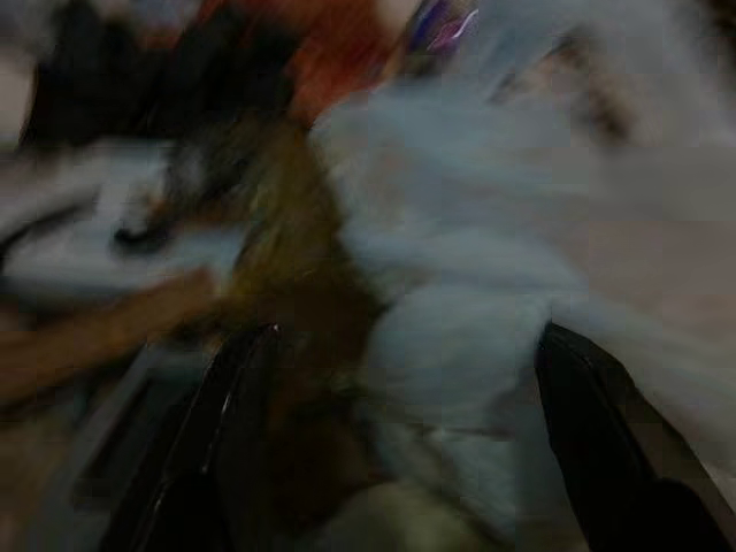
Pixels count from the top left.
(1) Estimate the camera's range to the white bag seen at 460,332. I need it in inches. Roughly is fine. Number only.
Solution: 4
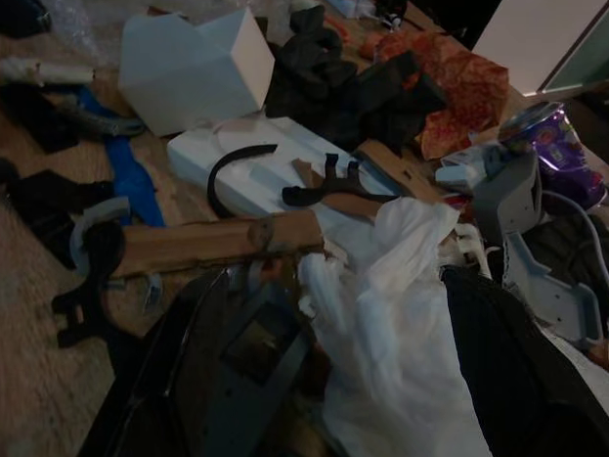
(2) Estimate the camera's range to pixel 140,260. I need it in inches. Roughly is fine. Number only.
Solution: 9
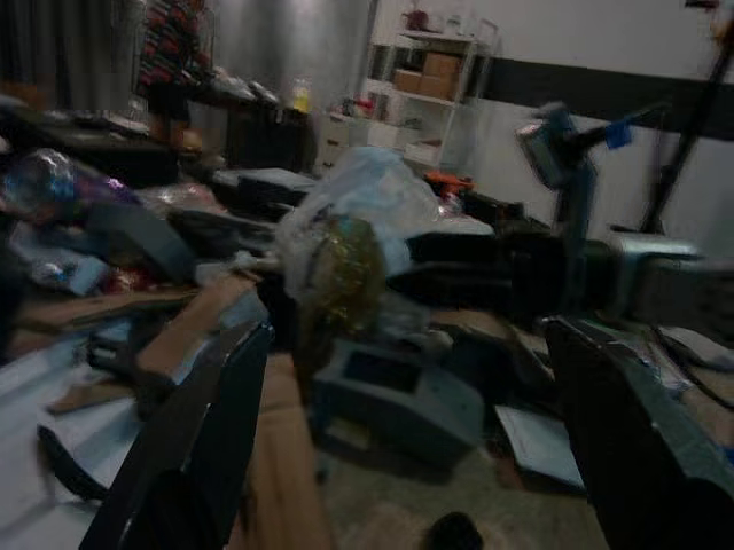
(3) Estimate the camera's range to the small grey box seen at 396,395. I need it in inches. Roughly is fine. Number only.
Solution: 11
